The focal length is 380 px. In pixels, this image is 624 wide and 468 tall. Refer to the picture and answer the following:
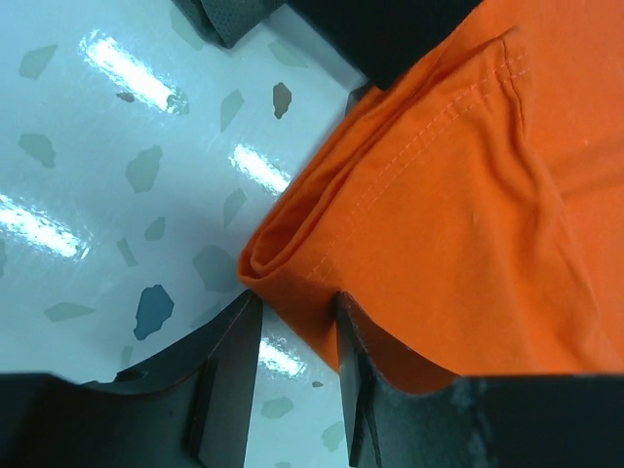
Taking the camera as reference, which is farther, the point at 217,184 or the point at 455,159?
the point at 455,159

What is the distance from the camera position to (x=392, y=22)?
111 mm

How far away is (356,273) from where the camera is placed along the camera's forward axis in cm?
16.0

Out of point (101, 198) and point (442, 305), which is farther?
point (442, 305)

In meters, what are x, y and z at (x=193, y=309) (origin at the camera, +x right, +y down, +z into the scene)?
(-0.048, 0.028, 0.145)

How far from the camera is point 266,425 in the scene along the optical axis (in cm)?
16.5

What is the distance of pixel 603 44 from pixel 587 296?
0.13 metres

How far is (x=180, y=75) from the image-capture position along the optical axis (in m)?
0.13

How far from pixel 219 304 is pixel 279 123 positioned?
0.07m

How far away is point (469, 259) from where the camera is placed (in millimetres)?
175

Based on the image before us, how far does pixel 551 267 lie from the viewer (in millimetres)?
189

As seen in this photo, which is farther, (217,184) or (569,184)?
(569,184)

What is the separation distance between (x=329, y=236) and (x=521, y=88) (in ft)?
0.34

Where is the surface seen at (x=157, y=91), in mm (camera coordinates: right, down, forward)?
(-54, -49, 126)

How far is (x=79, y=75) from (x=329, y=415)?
6.53 inches

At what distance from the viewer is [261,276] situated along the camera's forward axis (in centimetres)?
14.3

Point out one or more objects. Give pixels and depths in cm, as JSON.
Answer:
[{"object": "orange-red t-shirt", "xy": [468, 205], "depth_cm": 16.8}]

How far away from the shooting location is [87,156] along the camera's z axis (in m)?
0.12
